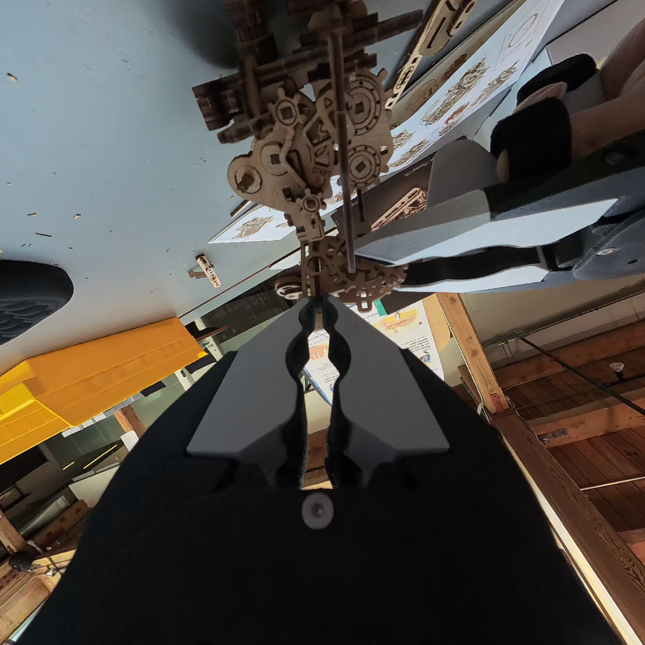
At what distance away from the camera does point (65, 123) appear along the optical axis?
3.71 inches

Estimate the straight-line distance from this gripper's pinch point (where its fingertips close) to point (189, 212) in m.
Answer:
0.121

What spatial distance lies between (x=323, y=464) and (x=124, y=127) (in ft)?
15.847

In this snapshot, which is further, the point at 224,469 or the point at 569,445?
the point at 569,445

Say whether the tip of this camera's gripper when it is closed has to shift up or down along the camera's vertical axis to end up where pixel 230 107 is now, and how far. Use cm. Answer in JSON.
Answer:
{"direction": "up", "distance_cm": 6.0}

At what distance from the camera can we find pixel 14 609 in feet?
15.168

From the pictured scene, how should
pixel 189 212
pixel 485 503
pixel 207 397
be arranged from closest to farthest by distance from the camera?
pixel 485 503
pixel 207 397
pixel 189 212

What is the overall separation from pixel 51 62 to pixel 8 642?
830.7 centimetres

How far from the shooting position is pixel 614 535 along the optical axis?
1.595m

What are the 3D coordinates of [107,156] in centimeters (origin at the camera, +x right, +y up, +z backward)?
(-9.1, 7.1, -11.5)

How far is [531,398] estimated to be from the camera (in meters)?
3.655

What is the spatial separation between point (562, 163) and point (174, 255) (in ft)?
0.905

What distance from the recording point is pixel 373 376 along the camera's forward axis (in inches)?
3.35

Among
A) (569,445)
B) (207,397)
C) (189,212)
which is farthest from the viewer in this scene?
(569,445)

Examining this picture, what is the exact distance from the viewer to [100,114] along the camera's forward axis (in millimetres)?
97

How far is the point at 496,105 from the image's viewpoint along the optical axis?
306mm

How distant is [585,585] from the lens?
177.0 cm

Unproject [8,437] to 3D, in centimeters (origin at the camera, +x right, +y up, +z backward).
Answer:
(-48.8, -18.0, -42.1)

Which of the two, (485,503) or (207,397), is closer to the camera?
(485,503)

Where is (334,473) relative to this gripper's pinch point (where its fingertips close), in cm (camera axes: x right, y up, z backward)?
(3.8, -48.9, -69.8)

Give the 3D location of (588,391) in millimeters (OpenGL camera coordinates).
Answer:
(3273, -853, -3327)

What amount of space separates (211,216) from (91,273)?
102 millimetres

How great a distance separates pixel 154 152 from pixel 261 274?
1.638 ft

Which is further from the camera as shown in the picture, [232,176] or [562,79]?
[562,79]

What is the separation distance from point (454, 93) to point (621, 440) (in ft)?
12.955

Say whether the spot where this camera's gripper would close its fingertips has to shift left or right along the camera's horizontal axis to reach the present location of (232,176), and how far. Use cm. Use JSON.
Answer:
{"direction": "left", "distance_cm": 3.2}

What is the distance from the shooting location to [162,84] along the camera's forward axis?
98 mm
